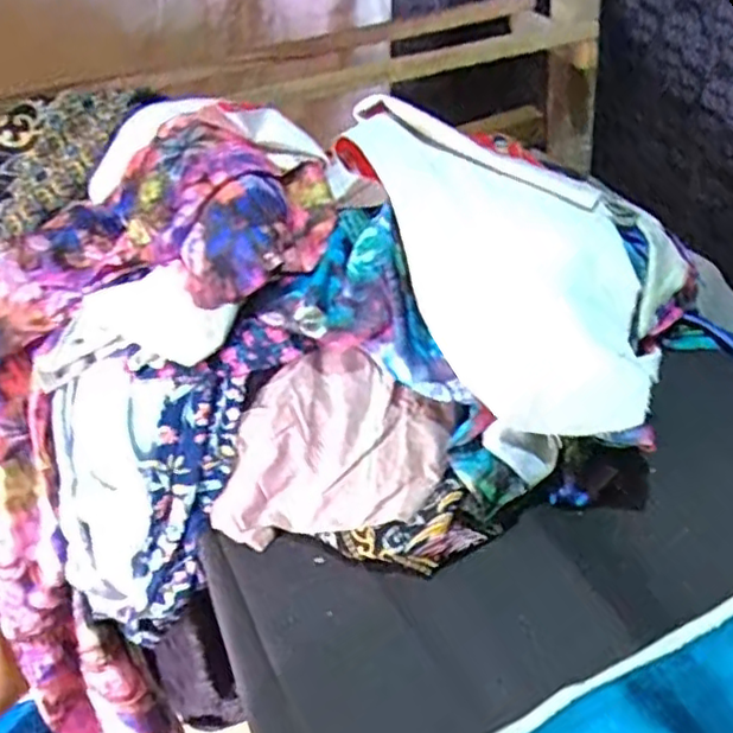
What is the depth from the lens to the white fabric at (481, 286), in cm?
59.1
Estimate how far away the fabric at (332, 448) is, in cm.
54.3
